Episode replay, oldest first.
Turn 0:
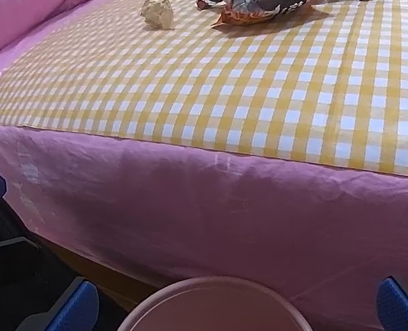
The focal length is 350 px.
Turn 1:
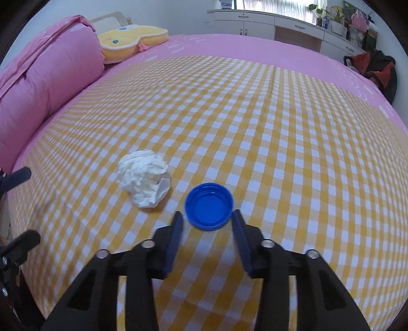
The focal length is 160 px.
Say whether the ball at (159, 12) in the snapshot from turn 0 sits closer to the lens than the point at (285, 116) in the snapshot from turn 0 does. nope
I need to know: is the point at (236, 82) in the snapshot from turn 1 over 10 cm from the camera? yep
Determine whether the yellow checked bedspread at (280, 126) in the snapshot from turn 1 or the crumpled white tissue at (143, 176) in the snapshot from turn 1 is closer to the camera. I'd say the crumpled white tissue.
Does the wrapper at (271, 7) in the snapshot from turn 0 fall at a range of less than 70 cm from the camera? yep
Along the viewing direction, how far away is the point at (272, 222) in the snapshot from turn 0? Somewhere near 28.5 cm.
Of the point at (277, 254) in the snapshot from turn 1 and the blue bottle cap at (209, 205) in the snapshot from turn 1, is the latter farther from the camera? yep
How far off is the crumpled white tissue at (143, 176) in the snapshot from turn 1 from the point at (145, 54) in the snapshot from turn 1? I'd say 77.5 cm.
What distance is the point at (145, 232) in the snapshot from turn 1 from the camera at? It's roughly 12.5 cm from the lens.
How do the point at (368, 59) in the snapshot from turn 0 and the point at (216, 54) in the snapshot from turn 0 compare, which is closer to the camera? The point at (368, 59) in the snapshot from turn 0 sits closer.
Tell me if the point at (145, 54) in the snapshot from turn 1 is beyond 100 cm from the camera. nope
